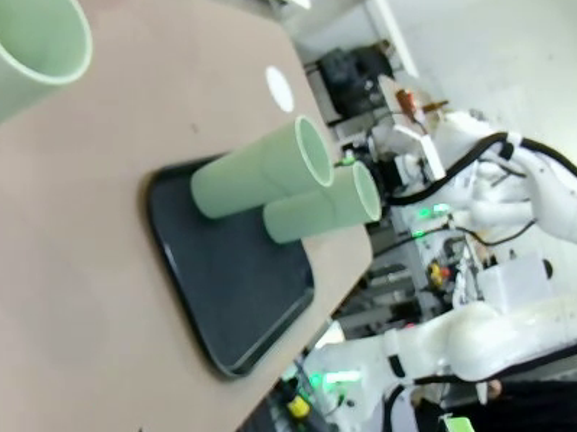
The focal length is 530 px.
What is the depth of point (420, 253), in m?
2.295
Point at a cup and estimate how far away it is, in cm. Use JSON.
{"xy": [284, 163], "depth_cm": 56.5}
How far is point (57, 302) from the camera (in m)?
0.426
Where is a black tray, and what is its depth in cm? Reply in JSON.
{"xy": [243, 285], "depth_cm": 69.2}
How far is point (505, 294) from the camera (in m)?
2.407
